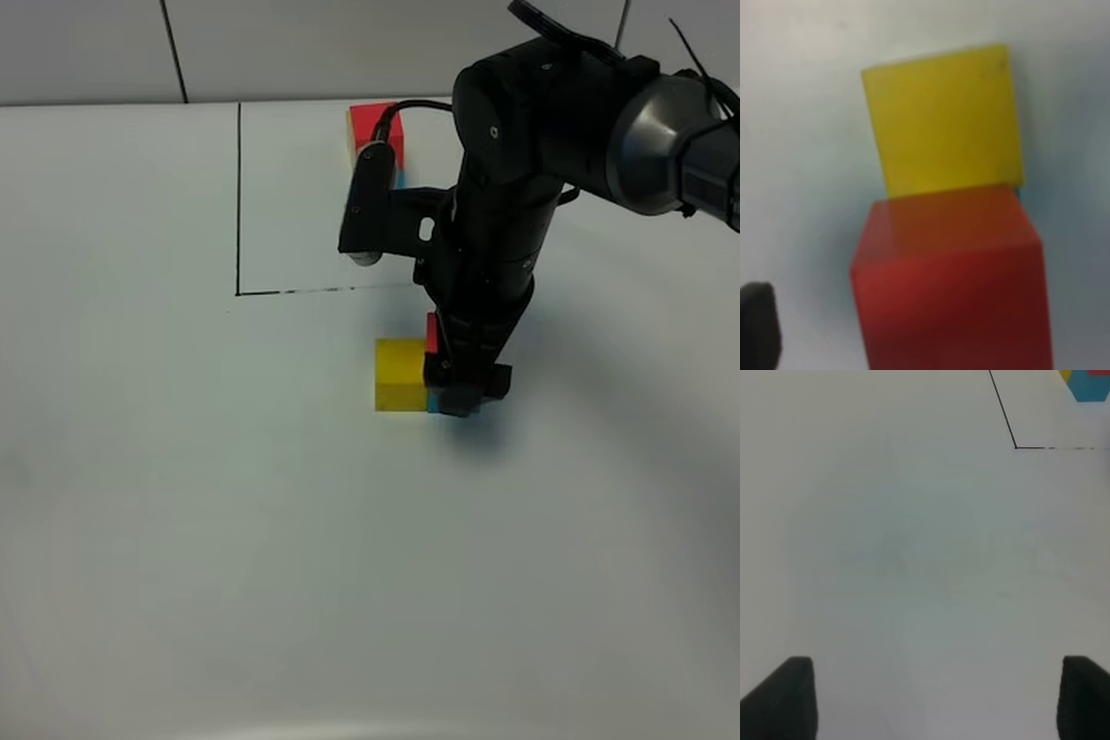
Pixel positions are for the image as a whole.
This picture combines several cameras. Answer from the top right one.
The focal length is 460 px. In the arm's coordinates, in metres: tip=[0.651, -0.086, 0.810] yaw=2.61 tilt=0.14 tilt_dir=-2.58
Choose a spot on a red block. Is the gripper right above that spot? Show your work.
Red block: pixel (951, 277)
Going straight down, the gripper lands at: (948, 307)
Error right in the image ~ -0.001 m
Error up in the image ~ 0.016 m
Image right, in the arm's axes = (cos(yaw), sin(yaw)) = (cos(2.61), sin(2.61)) = (-0.862, 0.507)
Image up, in the arm's axes = (-sin(yaw), cos(yaw)) = (-0.507, -0.862)
Move = error right * image right + error up * image up = -0.001 * (-0.862, 0.507) + 0.016 * (-0.507, -0.862) = (-0.007, -0.014) m
Target = tip + move = (0.651, -0.086) + (-0.007, -0.014) = (0.644, -0.100) m
Length of the move = sqrt((-0.007)**2 + (-0.014)**2) = 0.016 m
Lined up (within 0.02 m)? 0.016 < 0.02, so yes
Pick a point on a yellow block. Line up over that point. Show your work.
Yellow block: pixel (944, 120)
Going straight down, the gripper lands at: (948, 307)
Error right in the image ~ 0.001 m
Error up in the image ~ 0.045 m
Image right, in the arm's axes = (cos(yaw), sin(yaw)) = (cos(2.61), sin(2.61)) = (-0.862, 0.507)
Image up, in the arm's axes = (-sin(yaw), cos(yaw)) = (-0.507, -0.862)
Move = error right * image right + error up * image up = 0.001 * (-0.862, 0.507) + 0.045 * (-0.507, -0.862) = (-0.024, -0.038) m
Target = tip + move = (0.651, -0.086) + (-0.024, -0.038) = (0.627, -0.124) m
Length of the move = sqrt((-0.024)**2 + (-0.038)**2) = 0.045 m
Already lined up (within 0.02 m)? 0.045 >= 0.02, so no
